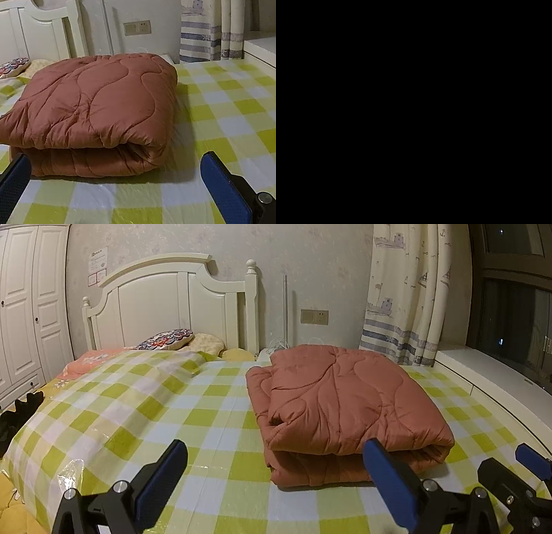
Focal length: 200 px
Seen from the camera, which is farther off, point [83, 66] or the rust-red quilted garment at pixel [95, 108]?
Probably point [83, 66].
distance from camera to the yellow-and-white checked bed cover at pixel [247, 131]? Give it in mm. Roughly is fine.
Roughly 288 mm from the viewpoint.
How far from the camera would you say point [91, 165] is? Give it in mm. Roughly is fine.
Roughly 229 mm from the viewpoint.
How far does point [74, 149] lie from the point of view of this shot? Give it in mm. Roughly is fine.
Point [74, 149] sits about 234 mm away.
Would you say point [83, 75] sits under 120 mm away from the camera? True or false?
False
